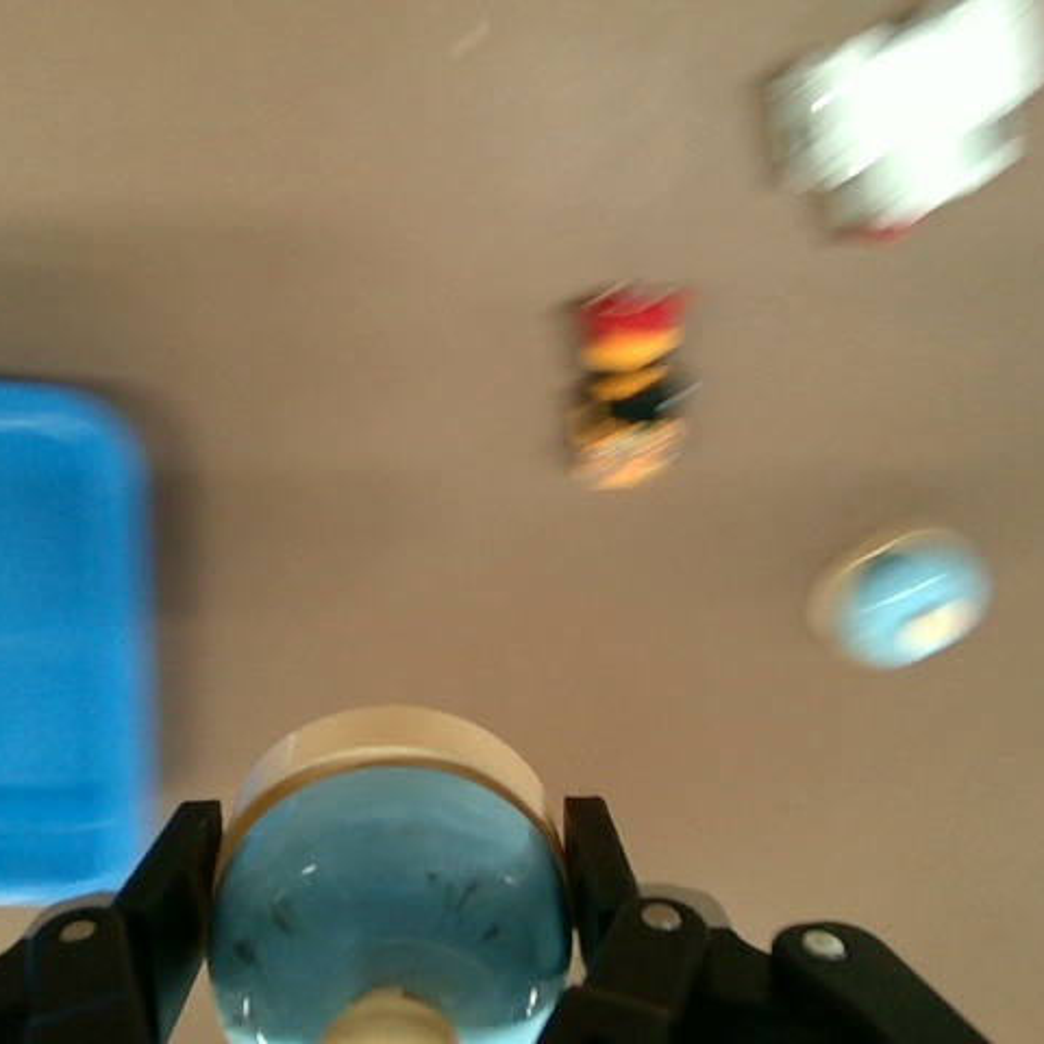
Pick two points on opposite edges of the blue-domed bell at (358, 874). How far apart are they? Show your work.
Real size ≈ 5.4 cm
Opposite edges: (218, 874), (564, 874)
Apparent size = 564 − 218 = 346 px
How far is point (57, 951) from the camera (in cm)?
10.7
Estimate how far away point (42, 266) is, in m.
0.34
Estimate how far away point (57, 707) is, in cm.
41.0
